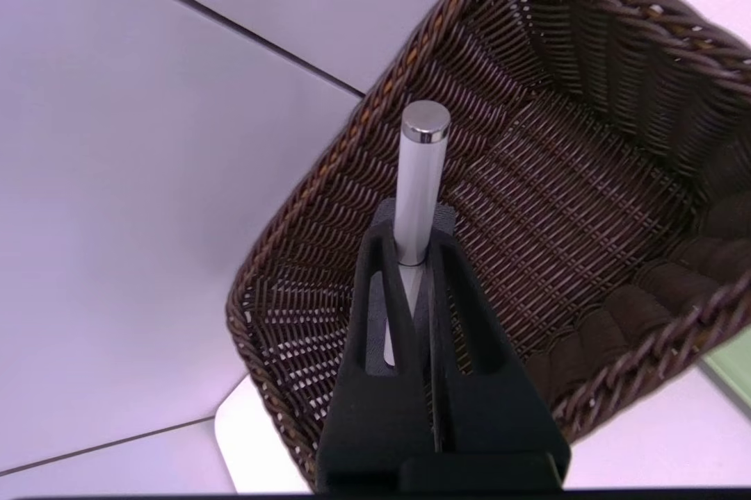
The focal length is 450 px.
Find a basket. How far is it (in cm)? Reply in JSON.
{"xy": [632, 195], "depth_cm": 25.7}
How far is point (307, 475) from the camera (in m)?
0.271
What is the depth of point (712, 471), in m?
0.237
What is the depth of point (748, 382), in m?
0.229
